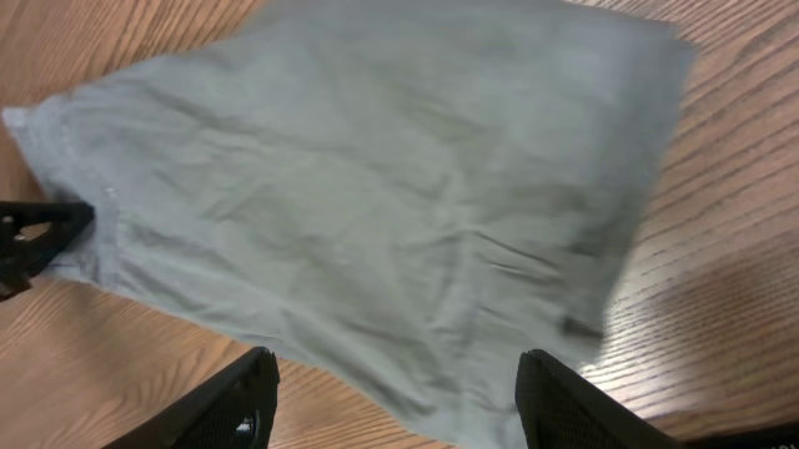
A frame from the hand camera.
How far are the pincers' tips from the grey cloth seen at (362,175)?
21.1 cm
